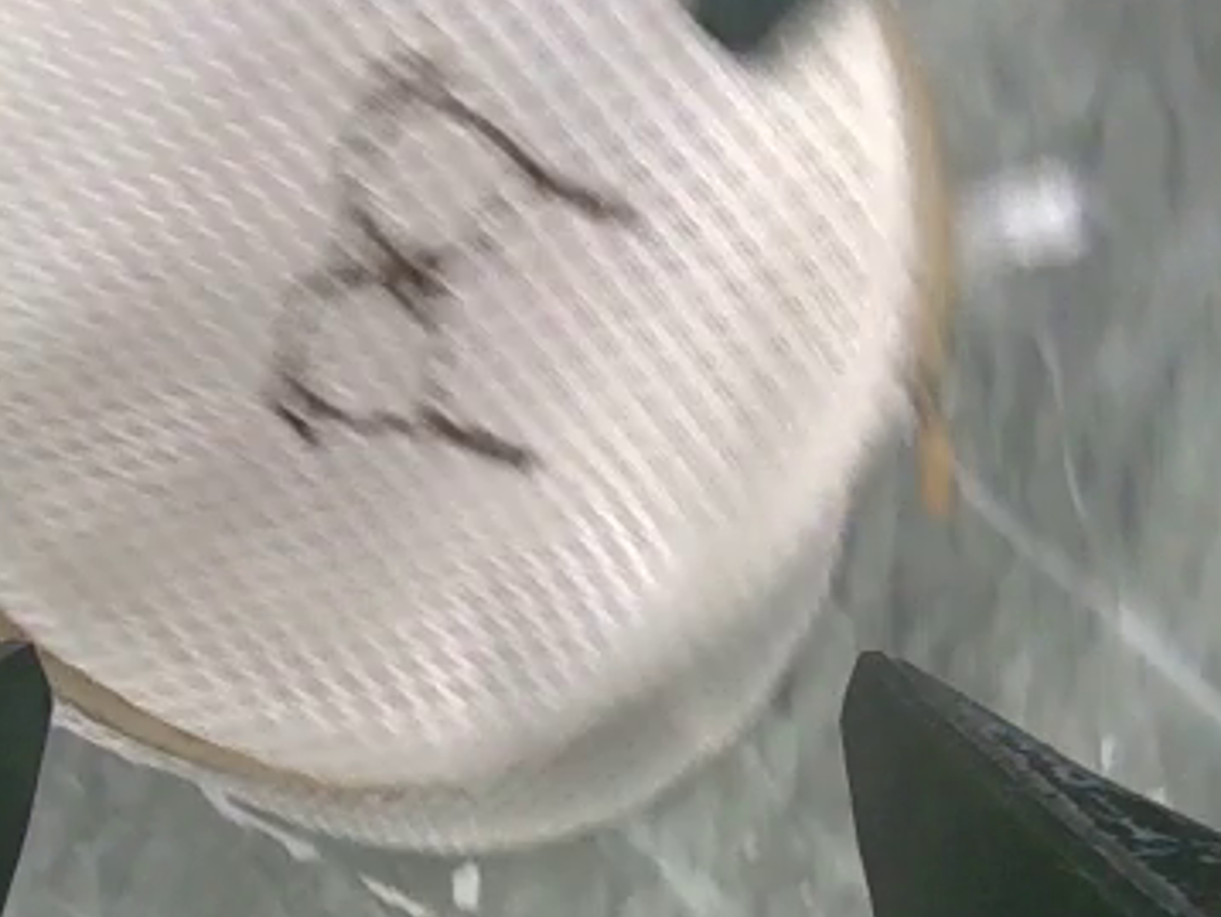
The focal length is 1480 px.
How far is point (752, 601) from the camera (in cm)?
21.1
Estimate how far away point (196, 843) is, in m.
0.32
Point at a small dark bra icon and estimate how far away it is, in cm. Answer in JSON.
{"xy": [400, 264], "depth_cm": 20.3}
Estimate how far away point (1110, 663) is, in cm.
30.9
